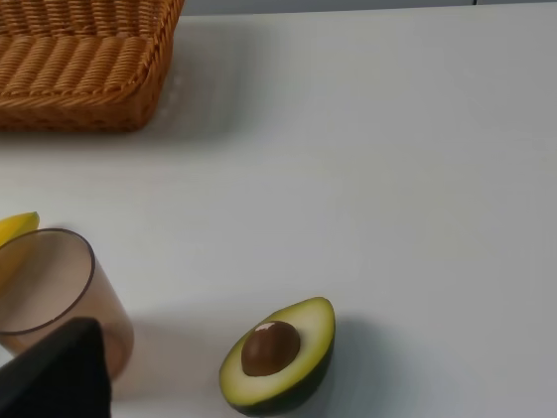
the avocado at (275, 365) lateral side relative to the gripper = left
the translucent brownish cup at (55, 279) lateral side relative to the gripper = left
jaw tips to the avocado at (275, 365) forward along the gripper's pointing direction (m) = 0.183
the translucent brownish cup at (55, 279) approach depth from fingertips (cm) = 22.4
